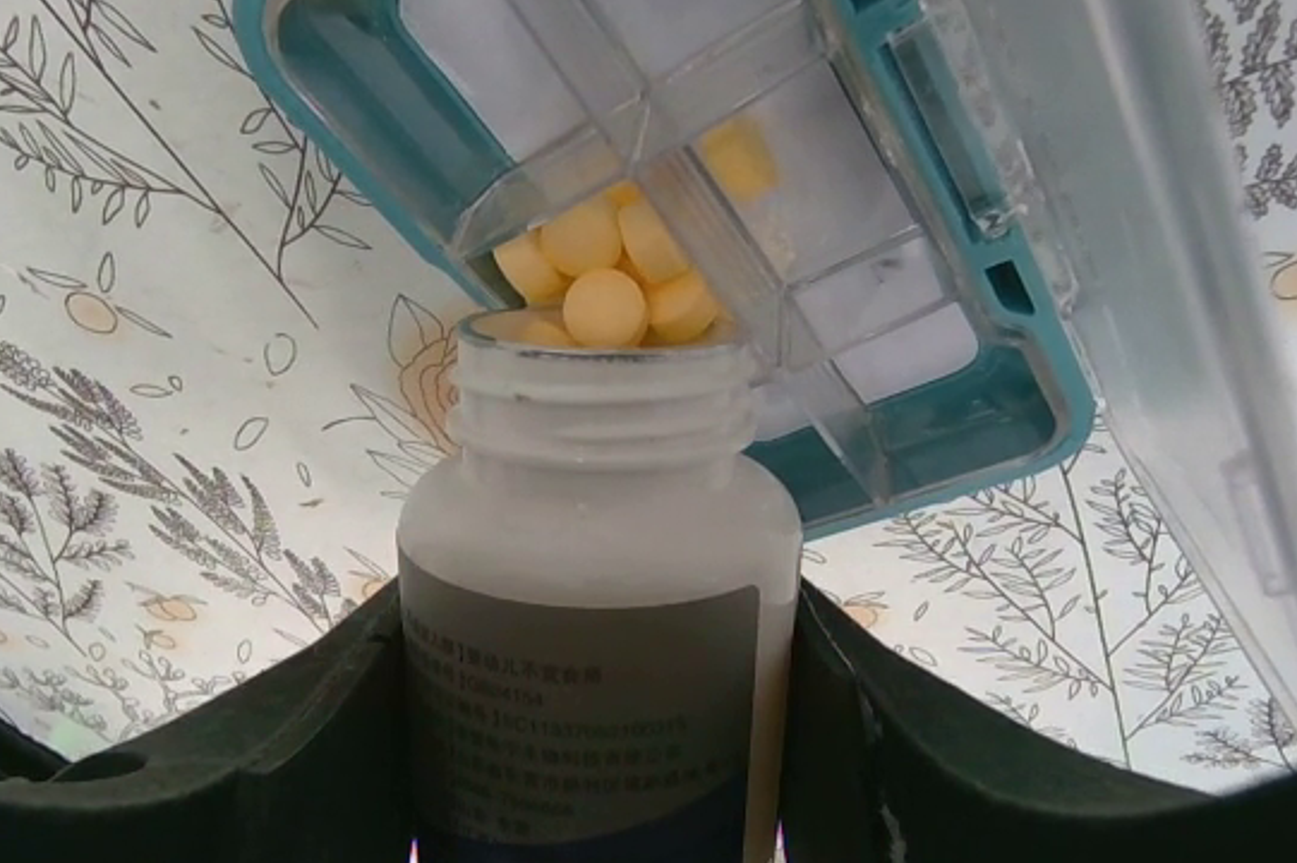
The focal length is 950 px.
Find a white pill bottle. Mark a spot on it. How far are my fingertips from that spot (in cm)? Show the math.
Where the fingertips would meet: at (603, 587), depth ~ 14.9 cm
White pill bottle: at (598, 562), depth ~ 9.9 cm
Ahead = object depth - fingertip depth = 9.9 - 14.9 = -5.0 cm
Right of the fingertips ~ 0.0 cm
Down from the fingertips ~ -0.9 cm
Total distance = sqrt(ahead**2 + right**2 + down**2) = sqrt((-5.0)**2 + 0.0**2 + (-0.9)**2) = 5.1 cm
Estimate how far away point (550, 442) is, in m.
0.101
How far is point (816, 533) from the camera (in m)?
0.149
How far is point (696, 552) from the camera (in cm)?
10.1
